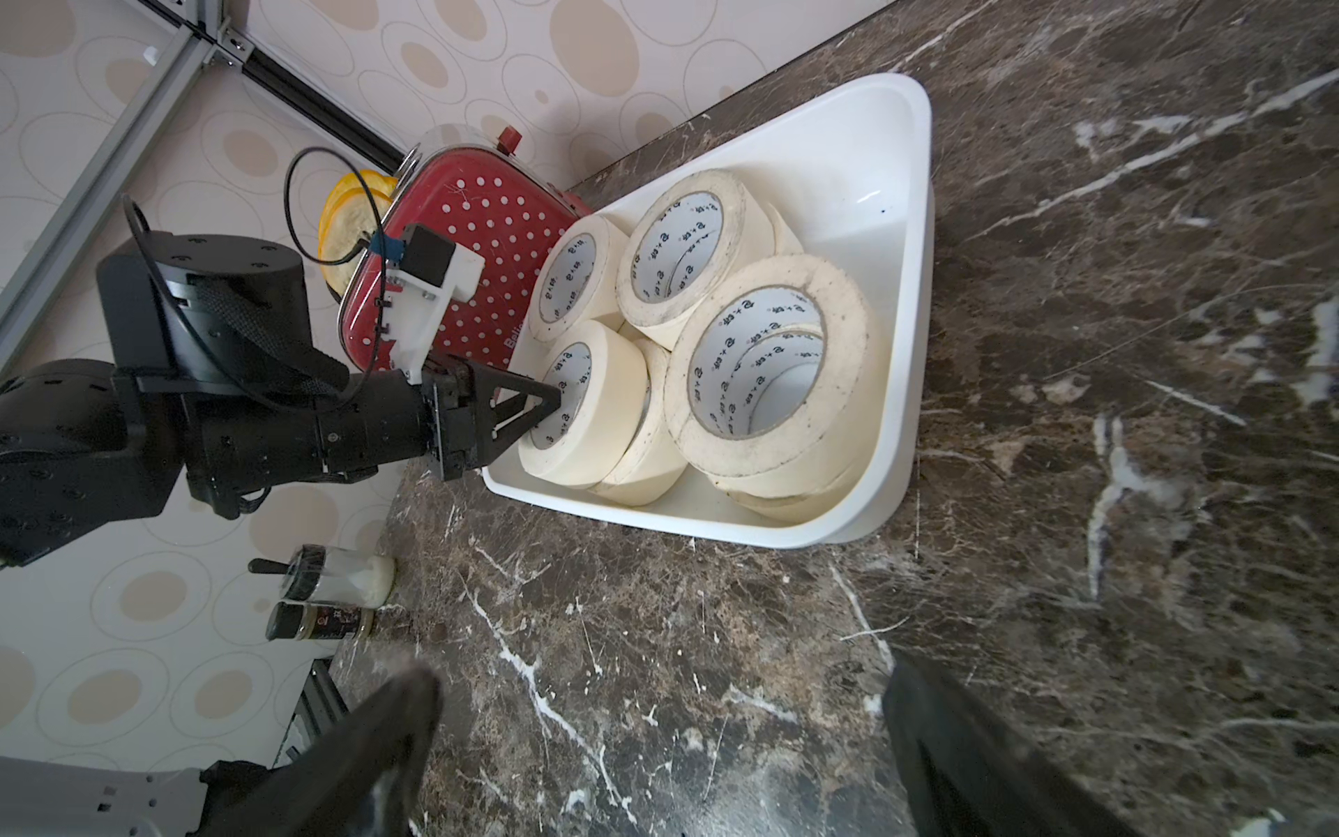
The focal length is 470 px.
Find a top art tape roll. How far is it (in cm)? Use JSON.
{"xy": [778, 361], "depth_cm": 30.3}
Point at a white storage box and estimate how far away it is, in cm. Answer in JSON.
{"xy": [834, 161], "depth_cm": 30.4}
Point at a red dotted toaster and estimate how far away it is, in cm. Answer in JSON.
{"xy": [467, 190], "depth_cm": 41.9}
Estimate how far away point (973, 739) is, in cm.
7.1
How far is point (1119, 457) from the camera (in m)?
0.192
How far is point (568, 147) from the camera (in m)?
0.659
